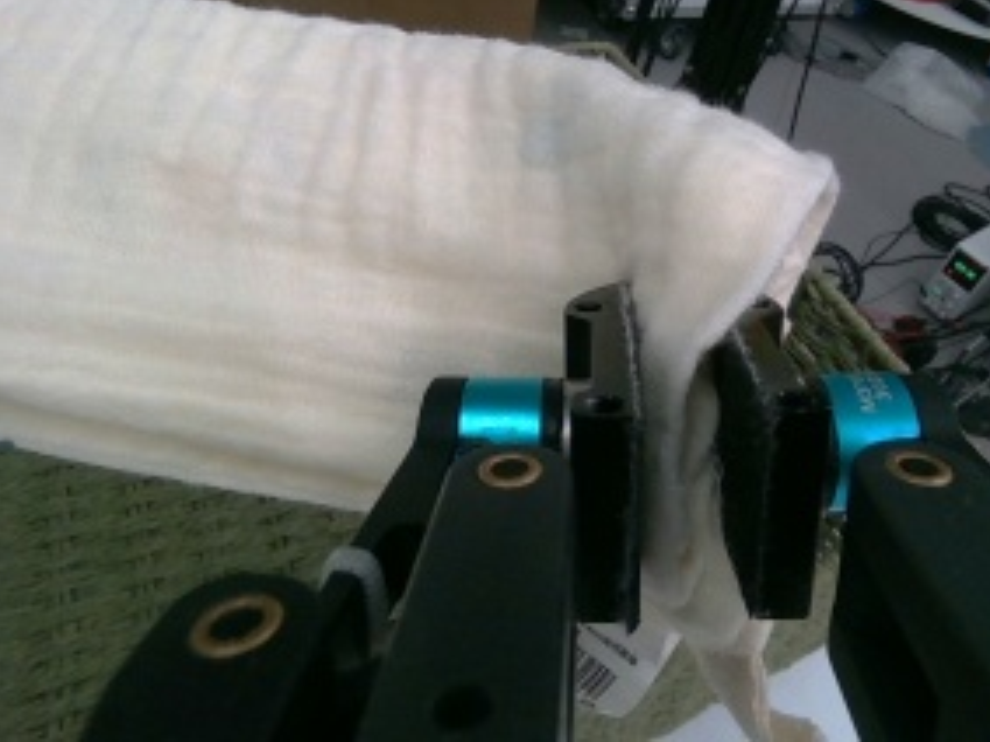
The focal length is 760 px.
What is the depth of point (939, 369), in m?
1.398
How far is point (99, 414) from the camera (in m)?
0.136
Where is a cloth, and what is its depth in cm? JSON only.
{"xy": [218, 215], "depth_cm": 14.5}
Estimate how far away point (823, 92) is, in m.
2.074
